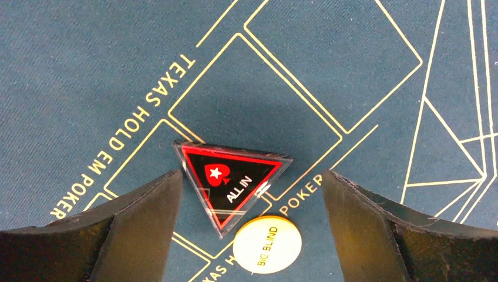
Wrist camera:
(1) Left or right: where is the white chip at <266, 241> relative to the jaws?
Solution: Going by the photo, right.
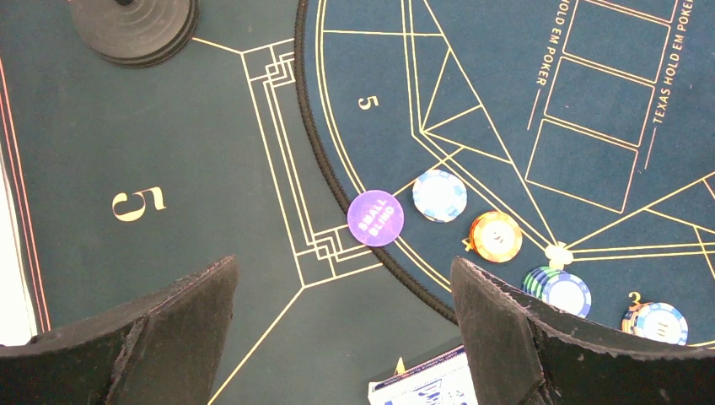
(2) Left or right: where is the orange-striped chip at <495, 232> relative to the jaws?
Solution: Going by the photo, right.
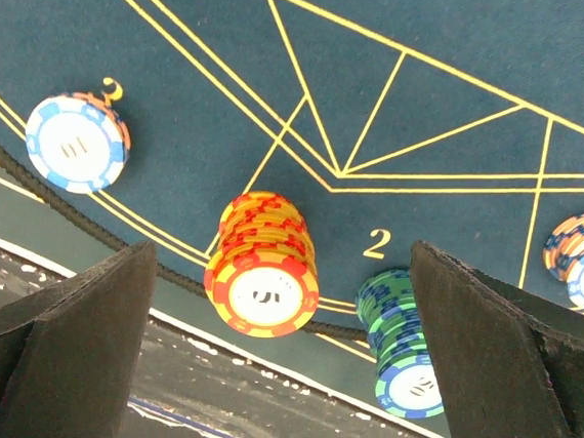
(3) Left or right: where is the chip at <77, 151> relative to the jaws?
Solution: Going by the photo, left.
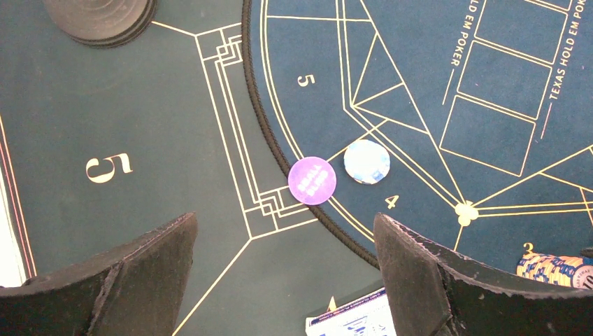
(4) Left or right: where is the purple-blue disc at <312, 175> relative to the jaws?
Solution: Going by the photo, right.
